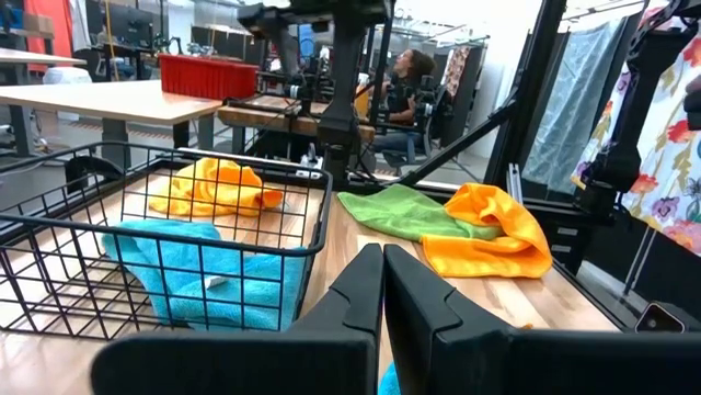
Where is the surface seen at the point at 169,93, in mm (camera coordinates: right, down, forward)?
(-1085, -629, 2080)

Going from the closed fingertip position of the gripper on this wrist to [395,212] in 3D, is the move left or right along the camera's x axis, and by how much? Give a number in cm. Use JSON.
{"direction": "right", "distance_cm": 7.1}

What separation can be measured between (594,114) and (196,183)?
137.20 inches

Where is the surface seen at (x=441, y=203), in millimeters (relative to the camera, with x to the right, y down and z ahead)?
(194, 6, 776)

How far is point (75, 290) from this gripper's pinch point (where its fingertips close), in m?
0.39

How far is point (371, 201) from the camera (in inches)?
28.37

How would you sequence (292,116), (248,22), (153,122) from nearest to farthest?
(248,22) → (153,122) → (292,116)

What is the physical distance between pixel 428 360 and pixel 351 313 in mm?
17

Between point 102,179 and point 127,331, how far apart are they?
0.40 m

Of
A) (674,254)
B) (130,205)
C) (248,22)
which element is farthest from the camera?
(674,254)

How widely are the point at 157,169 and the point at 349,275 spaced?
0.78m

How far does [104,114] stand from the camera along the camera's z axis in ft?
4.40

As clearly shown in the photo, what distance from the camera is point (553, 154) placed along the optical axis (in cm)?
332.3

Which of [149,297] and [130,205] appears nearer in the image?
[149,297]

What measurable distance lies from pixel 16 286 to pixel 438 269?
457 millimetres

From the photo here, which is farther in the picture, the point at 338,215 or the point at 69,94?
the point at 69,94

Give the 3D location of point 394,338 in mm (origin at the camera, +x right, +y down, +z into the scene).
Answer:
(10, 35, 89)

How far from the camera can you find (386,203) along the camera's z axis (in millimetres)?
717

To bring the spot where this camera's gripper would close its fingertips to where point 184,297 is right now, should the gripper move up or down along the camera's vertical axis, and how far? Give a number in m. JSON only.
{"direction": "down", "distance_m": 0.063}

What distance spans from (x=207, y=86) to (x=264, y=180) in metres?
1.59

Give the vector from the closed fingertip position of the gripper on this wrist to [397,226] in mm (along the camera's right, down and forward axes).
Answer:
(65, 25, 500)

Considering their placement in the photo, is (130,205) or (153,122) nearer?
(130,205)

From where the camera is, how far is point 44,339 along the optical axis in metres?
0.29

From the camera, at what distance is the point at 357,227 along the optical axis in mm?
599

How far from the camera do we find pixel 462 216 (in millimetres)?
648

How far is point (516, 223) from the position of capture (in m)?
0.58

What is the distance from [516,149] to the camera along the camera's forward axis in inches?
29.95
